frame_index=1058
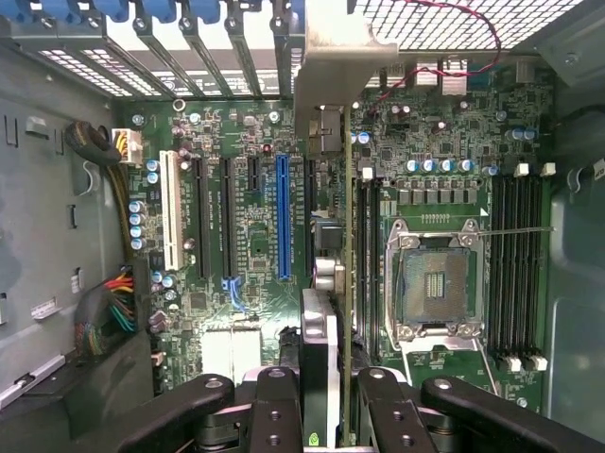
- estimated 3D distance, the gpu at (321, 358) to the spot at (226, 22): 147 mm
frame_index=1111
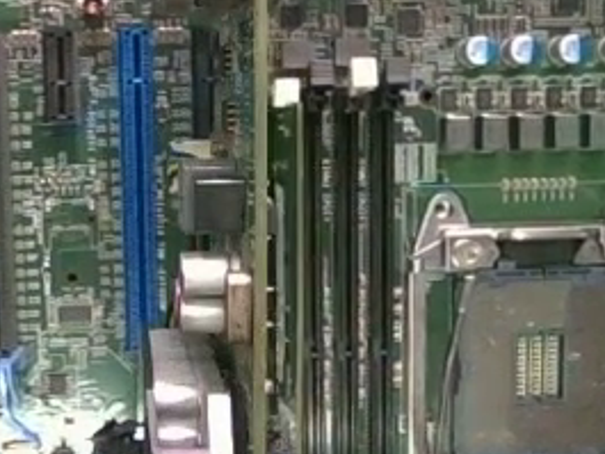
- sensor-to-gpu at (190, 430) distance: 122 mm
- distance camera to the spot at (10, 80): 239 mm
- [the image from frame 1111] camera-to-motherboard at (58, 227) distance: 246 mm
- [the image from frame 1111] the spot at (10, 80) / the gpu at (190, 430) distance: 150 mm
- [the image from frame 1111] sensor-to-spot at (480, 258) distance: 265 mm
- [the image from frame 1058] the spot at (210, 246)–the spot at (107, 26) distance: 156 mm
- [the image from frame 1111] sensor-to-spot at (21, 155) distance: 242 mm
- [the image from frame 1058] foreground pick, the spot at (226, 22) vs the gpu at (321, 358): The gpu at (321, 358)
